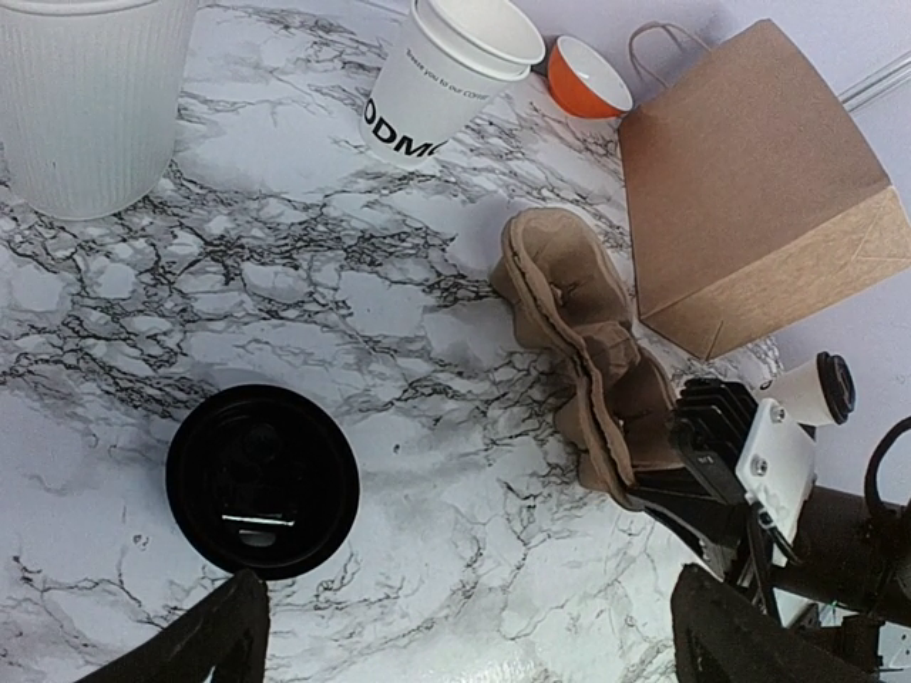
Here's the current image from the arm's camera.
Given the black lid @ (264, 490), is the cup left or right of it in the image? right
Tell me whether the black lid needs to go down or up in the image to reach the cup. up
